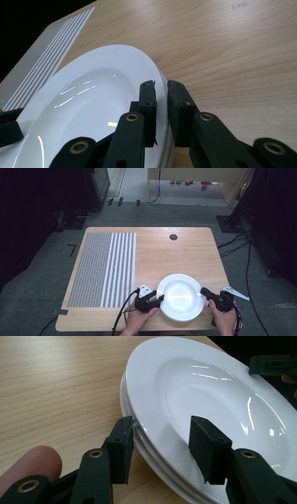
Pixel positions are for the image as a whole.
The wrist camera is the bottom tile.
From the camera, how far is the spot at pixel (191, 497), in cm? approx. 9.1cm
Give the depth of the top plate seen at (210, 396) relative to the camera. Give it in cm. approx. 20.1cm
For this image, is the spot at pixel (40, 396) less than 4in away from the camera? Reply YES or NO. NO
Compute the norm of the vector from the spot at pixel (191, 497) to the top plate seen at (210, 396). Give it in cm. approx. 14.6cm
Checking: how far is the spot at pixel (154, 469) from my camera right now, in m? approx. 0.095m
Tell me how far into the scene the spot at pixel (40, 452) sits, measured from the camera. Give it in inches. approx. 2.7in
